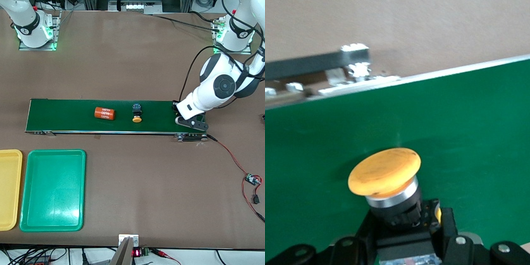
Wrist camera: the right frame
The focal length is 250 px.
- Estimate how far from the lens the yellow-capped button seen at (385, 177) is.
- 5.0 inches.
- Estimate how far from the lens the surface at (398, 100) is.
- 5.9 inches.
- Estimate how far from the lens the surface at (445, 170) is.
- 6.6 inches.
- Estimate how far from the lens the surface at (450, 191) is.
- 6.7 inches.
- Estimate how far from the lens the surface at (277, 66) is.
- 6.2 inches.
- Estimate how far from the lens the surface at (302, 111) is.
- 5.8 inches.
